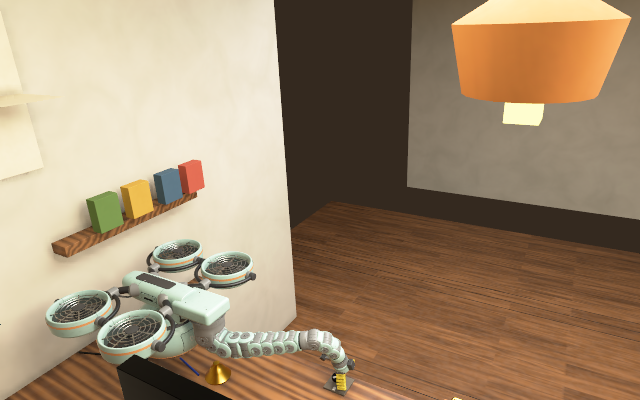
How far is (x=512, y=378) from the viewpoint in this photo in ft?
10.76

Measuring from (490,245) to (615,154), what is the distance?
2011 millimetres

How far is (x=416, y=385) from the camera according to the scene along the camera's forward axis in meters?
3.26

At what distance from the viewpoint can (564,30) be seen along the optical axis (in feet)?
2.49

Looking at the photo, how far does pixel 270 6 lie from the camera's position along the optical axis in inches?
121.75

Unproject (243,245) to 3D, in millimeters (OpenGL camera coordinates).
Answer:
(-546, -325, -3231)

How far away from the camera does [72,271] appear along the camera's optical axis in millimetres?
2116

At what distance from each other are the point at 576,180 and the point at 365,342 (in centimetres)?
389.7

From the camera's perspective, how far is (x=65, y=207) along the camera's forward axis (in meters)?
2.04

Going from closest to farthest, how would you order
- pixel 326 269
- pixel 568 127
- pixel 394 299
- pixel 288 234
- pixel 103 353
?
pixel 103 353
pixel 288 234
pixel 394 299
pixel 326 269
pixel 568 127

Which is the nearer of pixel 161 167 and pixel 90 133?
pixel 90 133

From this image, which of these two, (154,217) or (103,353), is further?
(154,217)

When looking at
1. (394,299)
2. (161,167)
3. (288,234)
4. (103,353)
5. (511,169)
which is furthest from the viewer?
(511,169)

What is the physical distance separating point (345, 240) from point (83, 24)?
12.841ft

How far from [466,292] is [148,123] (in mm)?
3276

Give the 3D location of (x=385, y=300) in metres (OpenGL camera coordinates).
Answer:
(0.616, -0.945, -4.252)

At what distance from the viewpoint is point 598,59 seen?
796mm

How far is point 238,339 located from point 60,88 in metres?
1.31

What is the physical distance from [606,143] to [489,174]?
143.5 centimetres

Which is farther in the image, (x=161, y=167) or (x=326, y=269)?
(x=326, y=269)

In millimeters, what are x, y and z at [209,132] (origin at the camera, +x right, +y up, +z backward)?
(-675, 412, -2764)

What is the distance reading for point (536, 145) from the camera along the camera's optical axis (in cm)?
593.7

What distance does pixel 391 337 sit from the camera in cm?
375.6
